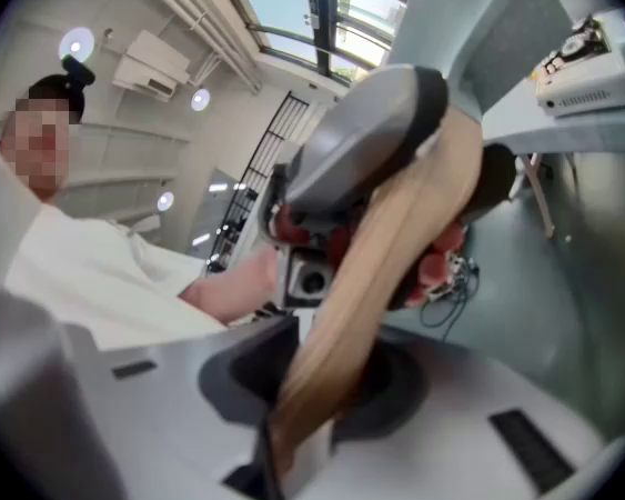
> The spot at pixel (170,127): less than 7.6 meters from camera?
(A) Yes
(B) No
(A)
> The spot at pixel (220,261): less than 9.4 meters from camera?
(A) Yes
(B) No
(A)
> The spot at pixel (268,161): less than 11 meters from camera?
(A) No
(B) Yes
(B)
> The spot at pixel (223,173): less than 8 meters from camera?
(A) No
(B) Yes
(B)
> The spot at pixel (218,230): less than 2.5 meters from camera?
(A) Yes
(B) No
(B)
